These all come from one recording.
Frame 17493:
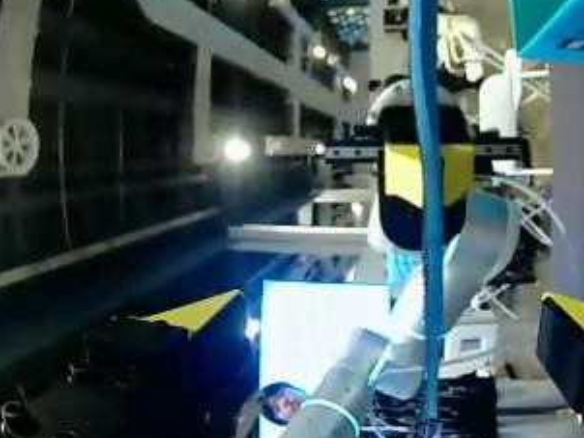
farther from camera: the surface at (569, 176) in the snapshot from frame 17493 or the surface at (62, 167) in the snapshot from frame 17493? the surface at (62, 167) in the snapshot from frame 17493
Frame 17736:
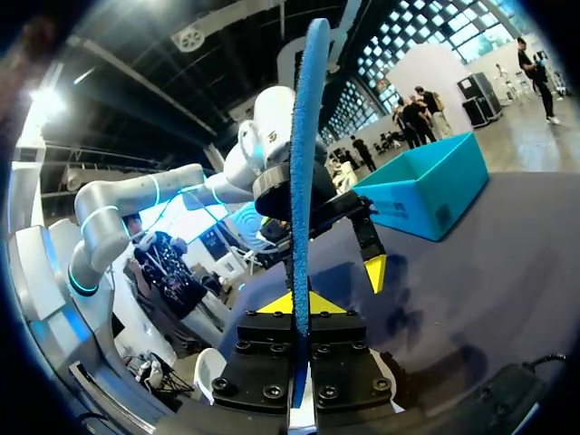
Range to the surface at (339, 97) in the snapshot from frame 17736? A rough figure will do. 6.6 meters
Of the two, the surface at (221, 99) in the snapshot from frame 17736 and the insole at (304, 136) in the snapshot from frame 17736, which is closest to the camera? the insole at (304, 136) in the snapshot from frame 17736
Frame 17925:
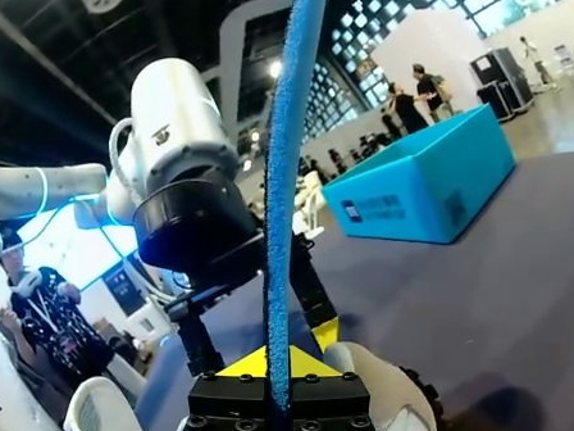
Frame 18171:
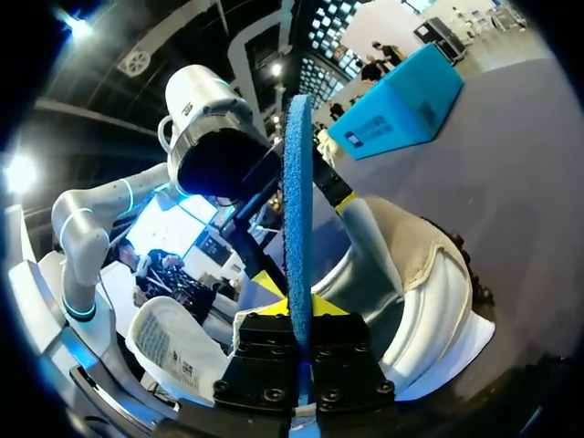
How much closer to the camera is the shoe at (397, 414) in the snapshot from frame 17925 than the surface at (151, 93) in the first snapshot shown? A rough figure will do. 5.3 meters
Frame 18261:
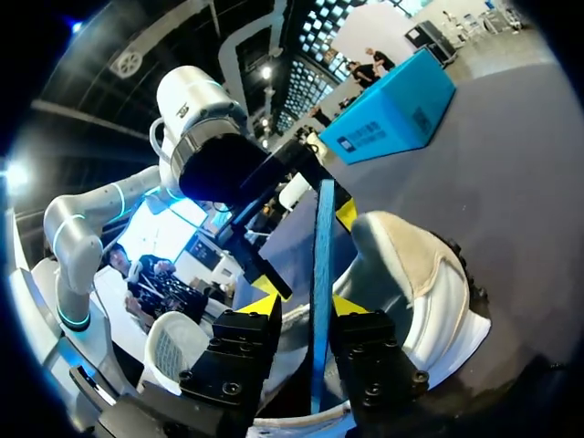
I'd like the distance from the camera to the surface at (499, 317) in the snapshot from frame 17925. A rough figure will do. 0.2 meters
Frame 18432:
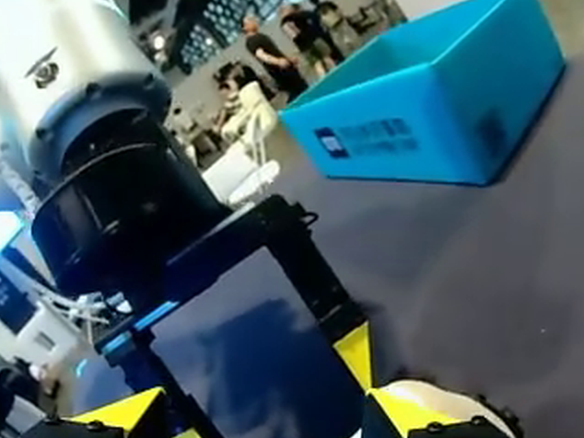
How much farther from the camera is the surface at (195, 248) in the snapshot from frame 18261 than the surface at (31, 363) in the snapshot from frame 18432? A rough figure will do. 0.9 meters
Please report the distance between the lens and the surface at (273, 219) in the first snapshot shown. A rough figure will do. 7.1 meters
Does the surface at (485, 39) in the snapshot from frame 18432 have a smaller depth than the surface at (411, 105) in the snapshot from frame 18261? nope
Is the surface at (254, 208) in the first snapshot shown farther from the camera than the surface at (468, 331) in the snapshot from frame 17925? yep
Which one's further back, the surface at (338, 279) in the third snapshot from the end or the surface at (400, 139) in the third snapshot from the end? the surface at (400, 139) in the third snapshot from the end
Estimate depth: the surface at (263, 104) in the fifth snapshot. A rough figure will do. 6.2 meters
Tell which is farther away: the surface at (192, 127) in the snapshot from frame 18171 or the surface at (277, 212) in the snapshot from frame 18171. the surface at (277, 212) in the snapshot from frame 18171
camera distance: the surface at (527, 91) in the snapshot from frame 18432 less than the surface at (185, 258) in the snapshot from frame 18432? nope
